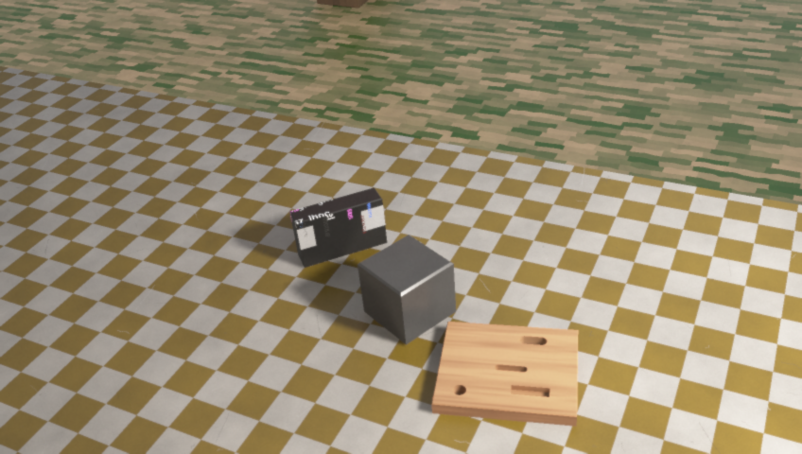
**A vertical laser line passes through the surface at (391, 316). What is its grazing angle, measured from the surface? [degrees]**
0 deg.

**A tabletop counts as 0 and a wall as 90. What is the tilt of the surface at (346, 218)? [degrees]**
90 deg.

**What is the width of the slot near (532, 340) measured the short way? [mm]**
7 mm.

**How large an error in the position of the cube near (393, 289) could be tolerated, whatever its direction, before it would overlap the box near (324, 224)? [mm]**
54 mm.

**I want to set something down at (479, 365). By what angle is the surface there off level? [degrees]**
0 deg.

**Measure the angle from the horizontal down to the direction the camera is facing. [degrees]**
37 deg.

